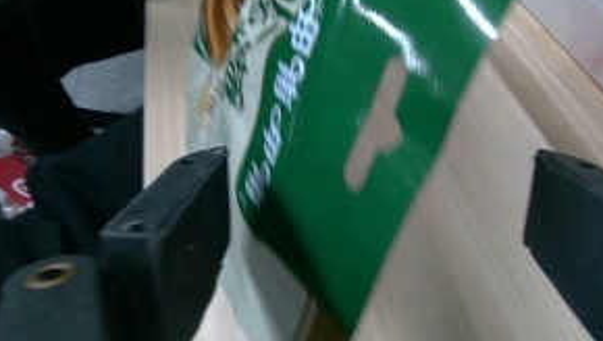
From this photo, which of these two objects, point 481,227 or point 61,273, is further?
point 481,227

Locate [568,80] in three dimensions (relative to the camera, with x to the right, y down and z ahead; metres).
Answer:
(0.116, -0.039, 0.185)

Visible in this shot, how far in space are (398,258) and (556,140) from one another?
7.9 centimetres

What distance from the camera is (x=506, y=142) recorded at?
7.16 inches

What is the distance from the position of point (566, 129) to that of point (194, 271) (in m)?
0.159

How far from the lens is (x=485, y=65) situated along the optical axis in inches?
8.17

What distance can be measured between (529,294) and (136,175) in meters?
0.246

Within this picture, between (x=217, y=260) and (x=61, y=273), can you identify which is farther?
(x=217, y=260)

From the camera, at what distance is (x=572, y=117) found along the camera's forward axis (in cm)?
17.6

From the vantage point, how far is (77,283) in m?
0.066

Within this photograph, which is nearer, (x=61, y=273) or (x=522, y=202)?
(x=61, y=273)

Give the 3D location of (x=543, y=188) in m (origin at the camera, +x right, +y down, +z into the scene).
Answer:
(0.048, 0.004, 0.087)

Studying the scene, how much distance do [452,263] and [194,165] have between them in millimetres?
112

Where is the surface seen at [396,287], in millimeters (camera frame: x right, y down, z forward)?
(35, 44, 169)

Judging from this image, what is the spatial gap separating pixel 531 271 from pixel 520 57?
0.103 m

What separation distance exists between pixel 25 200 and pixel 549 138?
127.7 centimetres

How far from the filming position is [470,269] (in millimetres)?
161

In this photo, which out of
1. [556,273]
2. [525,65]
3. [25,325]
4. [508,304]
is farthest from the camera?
[525,65]

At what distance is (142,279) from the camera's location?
0.070 metres

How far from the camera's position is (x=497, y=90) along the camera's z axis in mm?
197

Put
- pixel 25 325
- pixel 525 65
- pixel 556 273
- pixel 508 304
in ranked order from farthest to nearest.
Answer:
1. pixel 525 65
2. pixel 508 304
3. pixel 556 273
4. pixel 25 325

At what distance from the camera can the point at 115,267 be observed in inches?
2.75

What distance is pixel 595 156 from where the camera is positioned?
164 millimetres
